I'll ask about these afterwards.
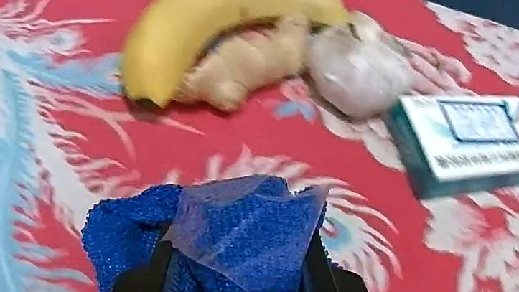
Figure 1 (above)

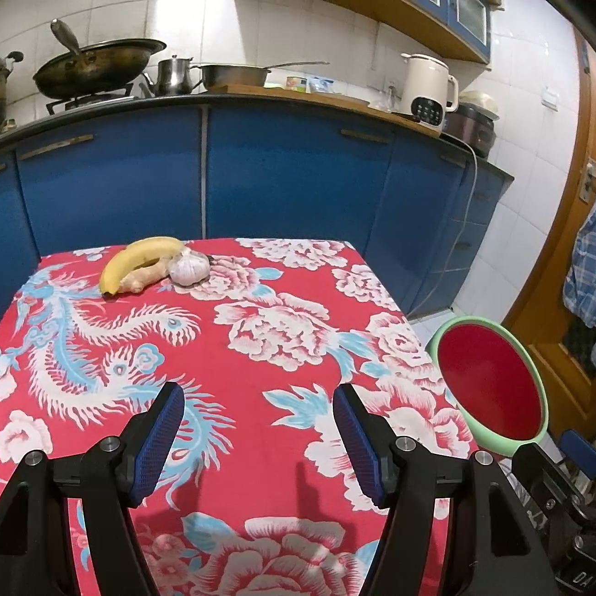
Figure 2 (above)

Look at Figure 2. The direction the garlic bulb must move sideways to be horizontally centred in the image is right.
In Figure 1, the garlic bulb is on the right.
